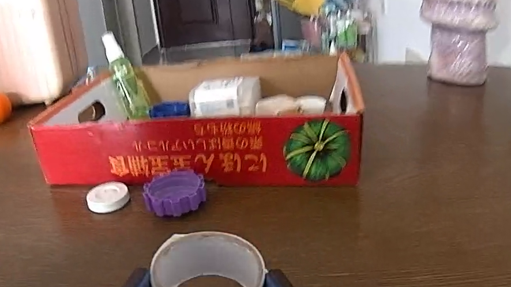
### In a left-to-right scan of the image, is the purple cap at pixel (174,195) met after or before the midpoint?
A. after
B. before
B. before

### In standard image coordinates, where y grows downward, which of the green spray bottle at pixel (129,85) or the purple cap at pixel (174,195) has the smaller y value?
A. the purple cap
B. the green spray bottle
B. the green spray bottle

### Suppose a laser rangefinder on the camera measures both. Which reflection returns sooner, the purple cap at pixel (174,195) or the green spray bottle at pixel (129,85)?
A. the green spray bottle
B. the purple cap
B. the purple cap

